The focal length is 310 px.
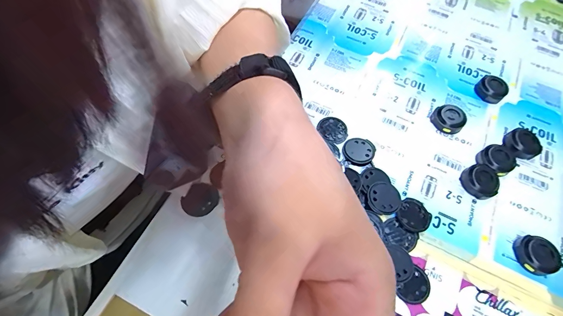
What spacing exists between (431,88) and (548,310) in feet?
0.732

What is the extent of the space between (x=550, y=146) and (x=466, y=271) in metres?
0.171

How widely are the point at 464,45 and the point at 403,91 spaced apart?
115mm

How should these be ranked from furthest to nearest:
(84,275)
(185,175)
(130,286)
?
1. (84,275)
2. (130,286)
3. (185,175)

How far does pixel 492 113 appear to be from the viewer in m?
0.326

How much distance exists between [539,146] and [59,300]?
0.458m

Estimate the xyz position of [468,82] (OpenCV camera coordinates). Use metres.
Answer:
(0.211, -0.085, 0.347)

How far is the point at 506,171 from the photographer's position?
0.287 m

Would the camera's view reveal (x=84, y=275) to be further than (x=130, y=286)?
Yes

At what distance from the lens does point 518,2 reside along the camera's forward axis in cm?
42.2

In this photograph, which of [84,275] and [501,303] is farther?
[84,275]

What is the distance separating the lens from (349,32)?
37.6 centimetres

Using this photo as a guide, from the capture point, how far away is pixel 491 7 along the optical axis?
0.415 m

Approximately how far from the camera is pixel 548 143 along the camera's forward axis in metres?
0.312

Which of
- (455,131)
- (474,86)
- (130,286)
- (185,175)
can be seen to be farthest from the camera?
(474,86)

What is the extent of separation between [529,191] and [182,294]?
316 mm

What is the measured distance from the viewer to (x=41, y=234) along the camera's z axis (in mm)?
172

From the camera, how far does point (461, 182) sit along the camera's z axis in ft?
0.939

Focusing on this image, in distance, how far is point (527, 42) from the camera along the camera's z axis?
38.3 cm

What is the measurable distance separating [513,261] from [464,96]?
0.173 metres

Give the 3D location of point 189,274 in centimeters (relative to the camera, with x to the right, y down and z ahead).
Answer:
(-7.1, 9.0, 23.8)

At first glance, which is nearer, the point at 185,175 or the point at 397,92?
the point at 185,175

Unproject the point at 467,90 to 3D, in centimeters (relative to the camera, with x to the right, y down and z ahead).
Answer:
(20.5, -7.4, 33.8)
